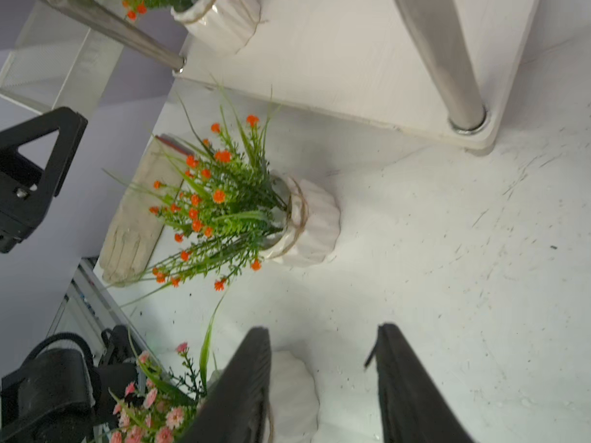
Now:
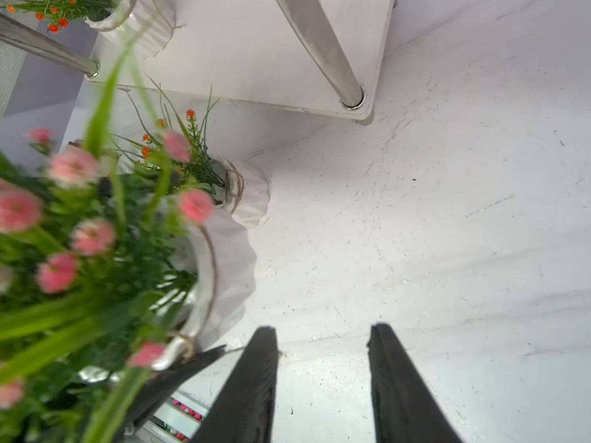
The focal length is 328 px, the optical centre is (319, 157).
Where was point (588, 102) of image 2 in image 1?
out of view
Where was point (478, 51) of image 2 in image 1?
out of view
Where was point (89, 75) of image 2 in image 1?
[176, 71]
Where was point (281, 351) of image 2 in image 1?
[332, 437]
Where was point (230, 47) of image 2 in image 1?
[314, 45]
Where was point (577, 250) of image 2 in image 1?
out of view
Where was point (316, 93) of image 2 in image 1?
[415, 107]
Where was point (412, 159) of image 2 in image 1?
[552, 215]
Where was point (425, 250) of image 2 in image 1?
[567, 364]
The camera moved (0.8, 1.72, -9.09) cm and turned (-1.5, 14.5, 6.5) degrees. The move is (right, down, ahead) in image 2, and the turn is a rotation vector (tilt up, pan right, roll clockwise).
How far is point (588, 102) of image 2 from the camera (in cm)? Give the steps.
Same point in image 1: out of view, so can't triangulate
Estimated depth ≈ 34.9 cm
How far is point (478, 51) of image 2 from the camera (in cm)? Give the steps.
Same point in image 1: out of view, so can't triangulate
Estimated depth ≈ 40.1 cm
